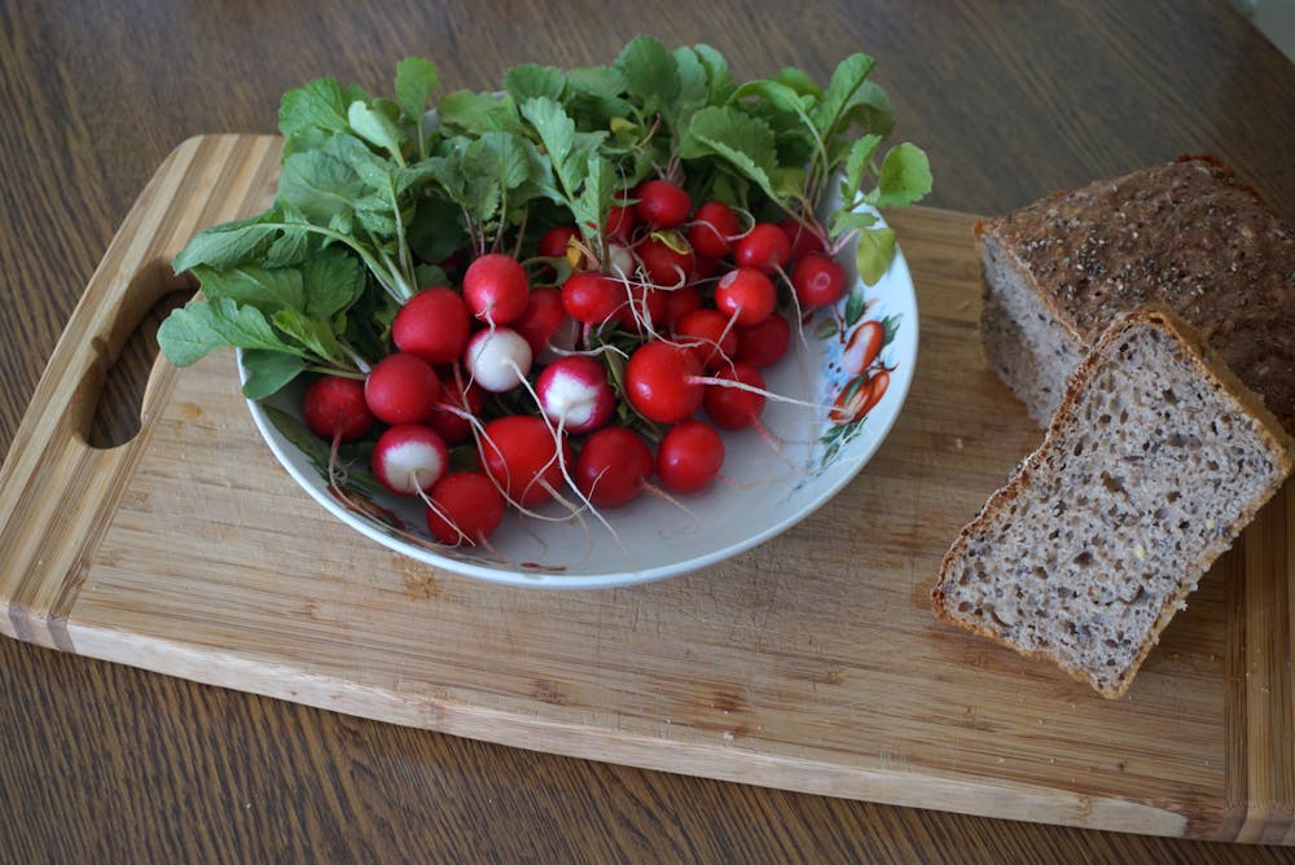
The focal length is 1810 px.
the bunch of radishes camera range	544 mm
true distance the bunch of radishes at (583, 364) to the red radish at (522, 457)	34 mm
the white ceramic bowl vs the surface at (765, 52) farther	the surface at (765, 52)
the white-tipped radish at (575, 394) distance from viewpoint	541 mm
